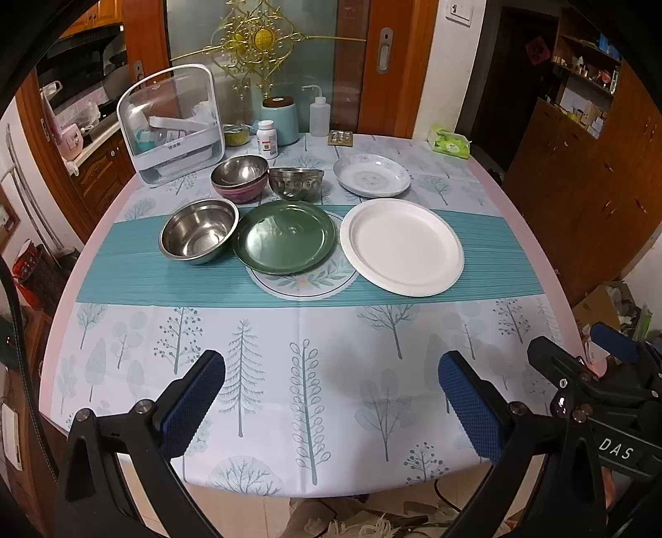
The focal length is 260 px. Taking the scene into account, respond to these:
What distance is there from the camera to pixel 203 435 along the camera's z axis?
0.811 ft

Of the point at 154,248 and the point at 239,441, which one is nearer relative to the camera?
the point at 239,441

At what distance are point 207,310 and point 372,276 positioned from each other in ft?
0.829

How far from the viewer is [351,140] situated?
2.201 feet

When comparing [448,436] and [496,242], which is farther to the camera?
[496,242]

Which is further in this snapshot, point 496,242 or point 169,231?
point 496,242

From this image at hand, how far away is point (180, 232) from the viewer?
405 mm

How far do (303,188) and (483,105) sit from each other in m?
3.249

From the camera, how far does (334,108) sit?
680mm

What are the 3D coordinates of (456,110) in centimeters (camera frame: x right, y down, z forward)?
(42.6, -57.3, 63.5)

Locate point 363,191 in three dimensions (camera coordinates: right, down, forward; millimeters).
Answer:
(70, -180, 489)

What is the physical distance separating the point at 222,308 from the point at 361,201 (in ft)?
1.112

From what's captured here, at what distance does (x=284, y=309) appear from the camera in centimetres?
35.8

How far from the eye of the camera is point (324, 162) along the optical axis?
23.18 inches

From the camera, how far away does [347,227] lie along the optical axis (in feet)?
1.430

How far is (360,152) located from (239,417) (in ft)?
2.188

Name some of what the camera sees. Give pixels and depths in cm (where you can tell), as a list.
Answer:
- white dish rack (174, 124): 43.3 cm
- teal canister (280, 120): 56.6 cm
- maroon bowl (240, 178)
- green plate (284, 236): 42.5 cm
- patterned steel bowl (295, 182): 42.4 cm
- blue-patterned plate (371, 175): 55.7 cm

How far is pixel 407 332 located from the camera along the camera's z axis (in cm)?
34.7
